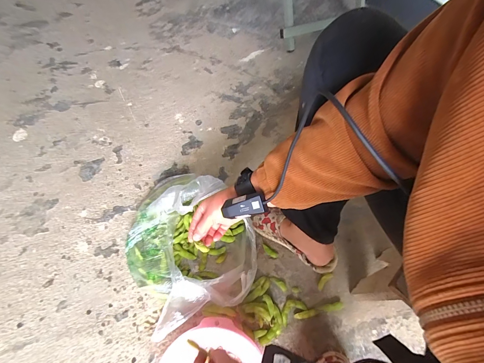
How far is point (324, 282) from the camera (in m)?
0.581
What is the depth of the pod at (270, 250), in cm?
61.1
